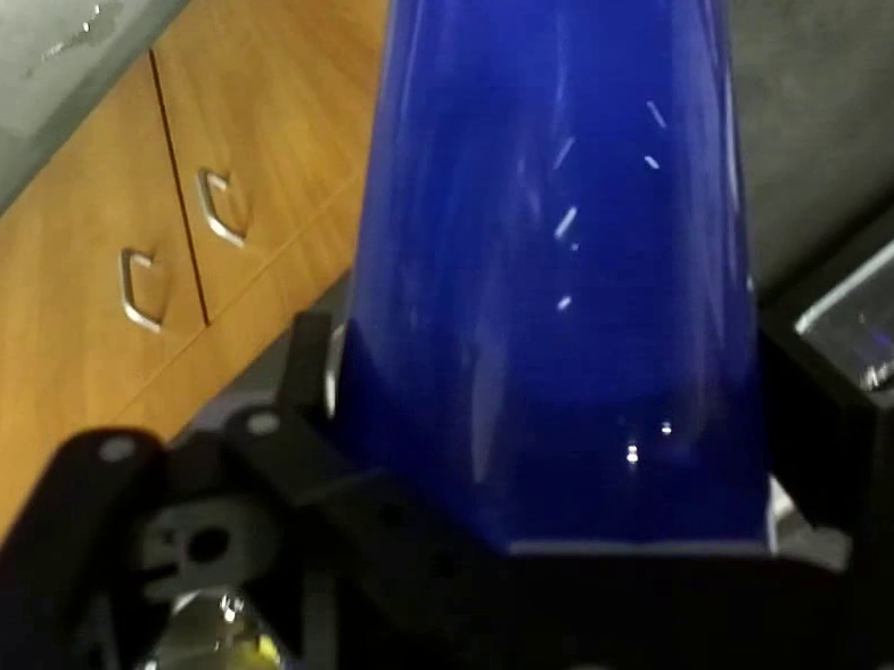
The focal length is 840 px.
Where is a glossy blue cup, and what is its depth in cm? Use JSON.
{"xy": [549, 394], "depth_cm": 11.9}
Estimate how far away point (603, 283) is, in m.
0.123
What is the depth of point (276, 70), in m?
0.782
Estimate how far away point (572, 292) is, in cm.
12.3
